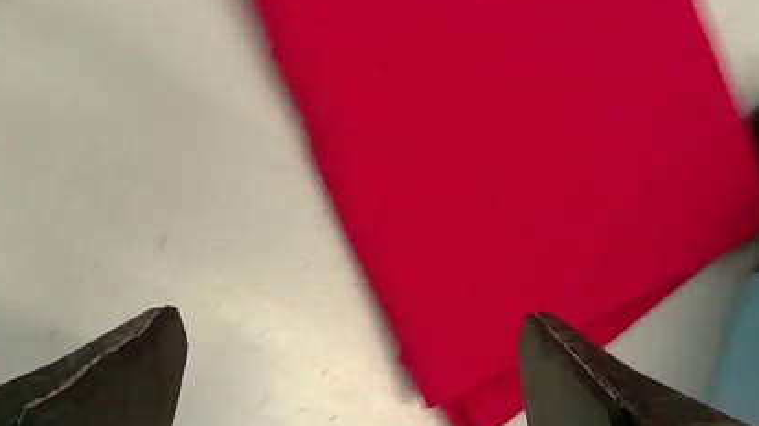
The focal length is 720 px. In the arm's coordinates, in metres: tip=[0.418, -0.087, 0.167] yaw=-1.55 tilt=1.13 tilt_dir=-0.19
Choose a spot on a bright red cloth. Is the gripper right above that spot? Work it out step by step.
Bright red cloth: at (491, 46)
Spot straight below the gripper: (216, 357)
Offset right in the image ≈ 0.110 m
Offset up in the image ≈ 0.137 m
Image right, in the arm's axes = (cos(yaw), sin(yaw)) = (cos(-1.55), sin(-1.55)) = (0.021, -1.000)
Image up, in the arm's axes = (-sin(yaw), cos(yaw)) = (1.000, 0.021)
Move = offset right × image right + offset up × image up = 0.110 × (0.021, -1.000) + 0.137 × (1.000, 0.021) = (0.139, -0.107) m
Target = tip + move = (0.418, -0.087) + (0.139, -0.107) = (0.557, -0.194) m
Distance to move = √(0.139² + (-0.107)²) = 0.175 m
Lined up (within 0.02 m)? 0.175 ≥ 0.02, so no
